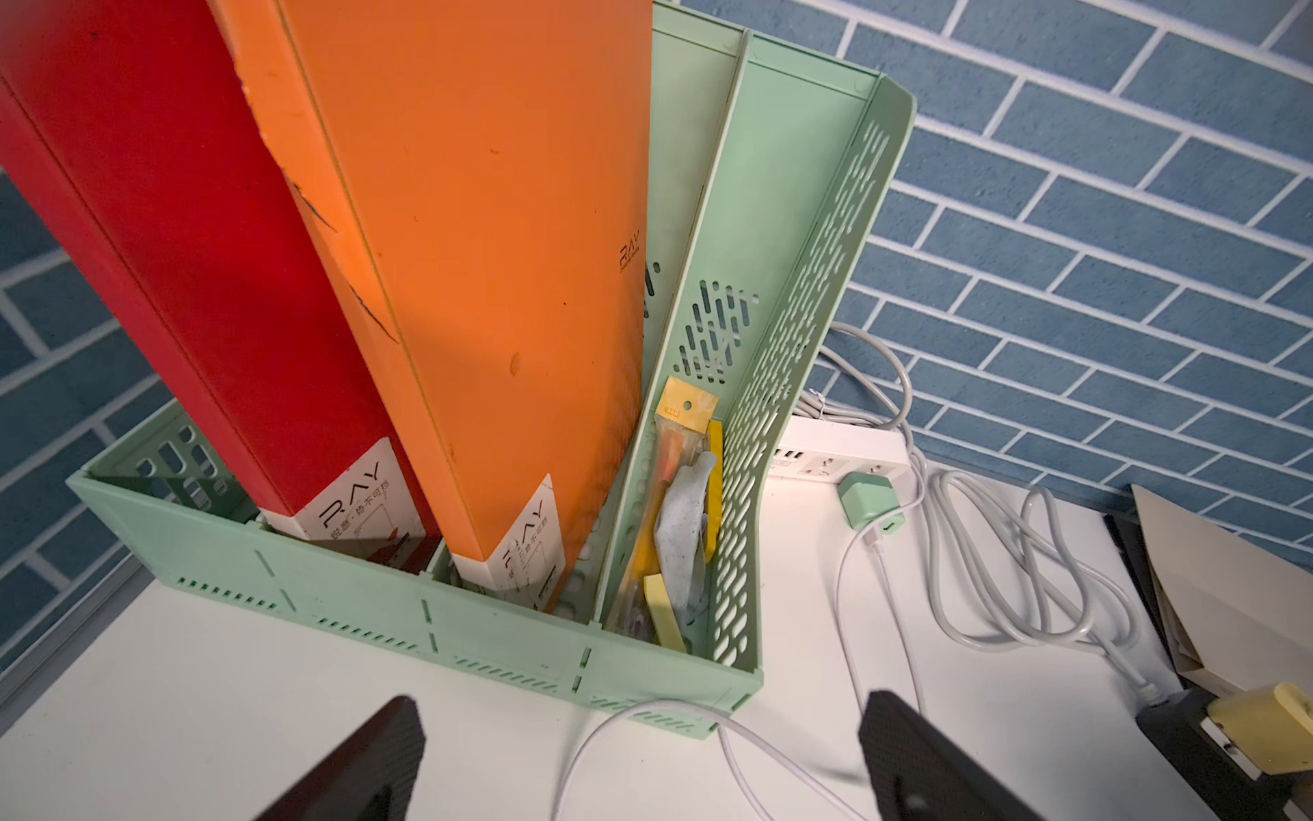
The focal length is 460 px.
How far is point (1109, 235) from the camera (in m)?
0.370
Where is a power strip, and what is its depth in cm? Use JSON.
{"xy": [823, 451], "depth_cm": 39.9}
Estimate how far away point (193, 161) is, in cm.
14.4
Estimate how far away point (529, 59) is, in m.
0.168
